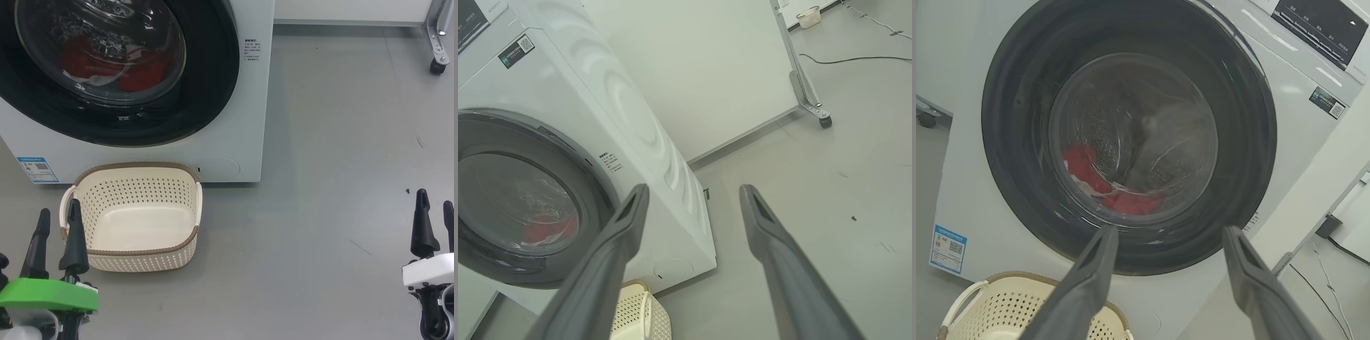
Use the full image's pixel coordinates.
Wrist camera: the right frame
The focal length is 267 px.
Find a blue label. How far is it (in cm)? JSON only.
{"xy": [948, 248], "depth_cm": 49.6}
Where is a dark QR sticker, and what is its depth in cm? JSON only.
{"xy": [1326, 102], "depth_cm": 41.1}
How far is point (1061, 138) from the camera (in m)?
0.455
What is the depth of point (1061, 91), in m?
0.414
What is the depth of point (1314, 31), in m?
0.384
